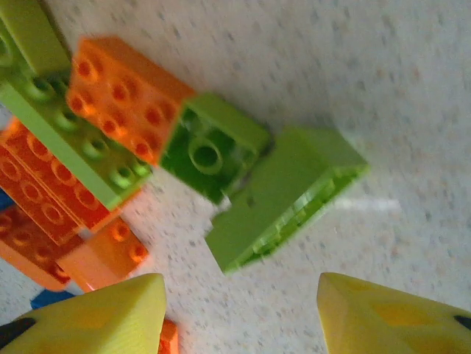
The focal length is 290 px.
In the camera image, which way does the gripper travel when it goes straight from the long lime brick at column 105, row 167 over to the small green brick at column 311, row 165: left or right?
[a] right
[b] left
a
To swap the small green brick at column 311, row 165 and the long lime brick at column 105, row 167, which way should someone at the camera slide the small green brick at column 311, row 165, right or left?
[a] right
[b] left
b
